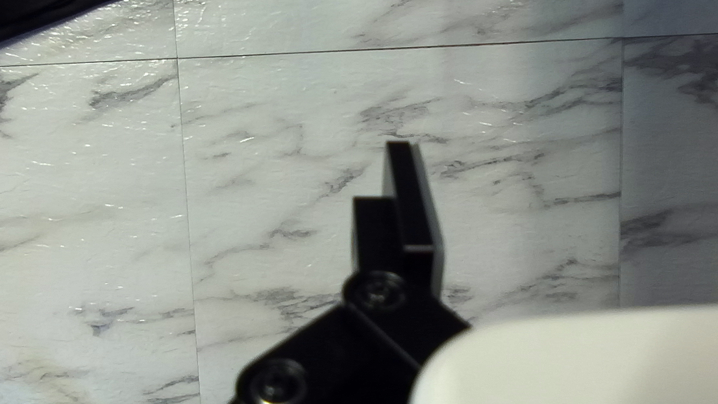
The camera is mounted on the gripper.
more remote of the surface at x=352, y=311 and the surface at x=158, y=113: the surface at x=158, y=113
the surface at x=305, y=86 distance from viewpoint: 477 millimetres
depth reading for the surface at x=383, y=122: 478 millimetres
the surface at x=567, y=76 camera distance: 462 millimetres
